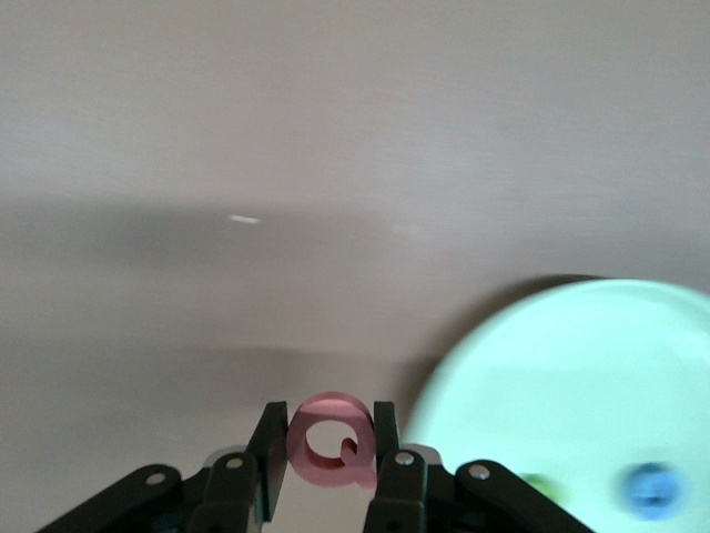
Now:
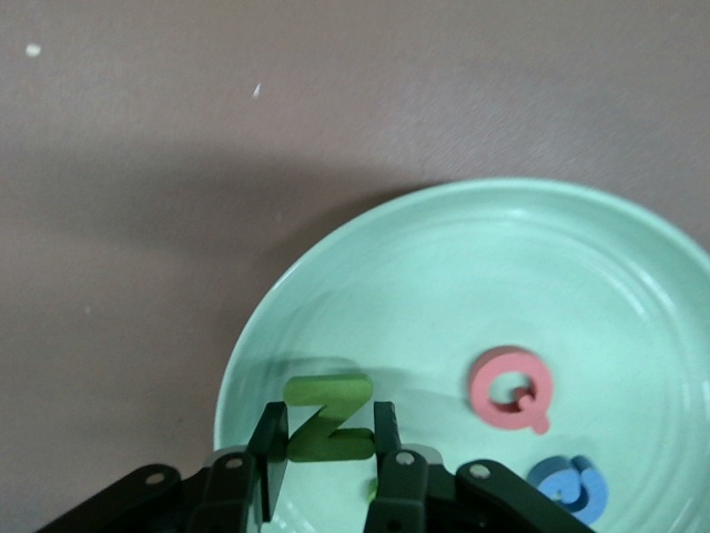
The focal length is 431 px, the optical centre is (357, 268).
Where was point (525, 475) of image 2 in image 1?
[610, 482]
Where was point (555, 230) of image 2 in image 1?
[614, 306]
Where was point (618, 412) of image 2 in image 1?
[671, 426]
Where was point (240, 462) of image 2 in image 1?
on the gripper
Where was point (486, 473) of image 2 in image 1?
on the gripper
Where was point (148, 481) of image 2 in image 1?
on the gripper
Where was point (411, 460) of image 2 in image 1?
on the gripper
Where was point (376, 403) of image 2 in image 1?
on the gripper
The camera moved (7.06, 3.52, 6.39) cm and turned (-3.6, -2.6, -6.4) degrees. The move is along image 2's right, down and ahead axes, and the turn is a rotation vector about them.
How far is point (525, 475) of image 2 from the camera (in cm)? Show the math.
In image 1: (610, 482)
Lens distortion: small
Without the rotation = (610, 482) rotated by (3.6, 2.6, 6.4) degrees = (604, 482)
Disparity in x = 604 - 525 = 79 px
Pixels from centre = 604 - 357 = 247 px
Depth = (focal length · move right - pixels from centre · move ahead) / disparity = (431 · 7.06 - 247 · 6.39) / 79 = (3042.86 - 1578.33) / 79 = 1464.53 / 79 = 18.5 cm
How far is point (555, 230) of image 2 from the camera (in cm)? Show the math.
In image 1: (614, 306)
Lens distortion: small
Without the rotation = (614, 306) rotated by (3.6, 2.6, 6.4) degrees = (635, 310)
Disparity in x = 635 - 555 = 80 px
Pixels from centre = 635 - 357 = 278 px
Depth = (focal length · move right - pixels from centre · move ahead) / disparity = (431 · 7.06 - 278 · 6.39) / 80 = (3042.86 - 1776.42) / 80 = 1266.44 / 80 = 15.8 cm
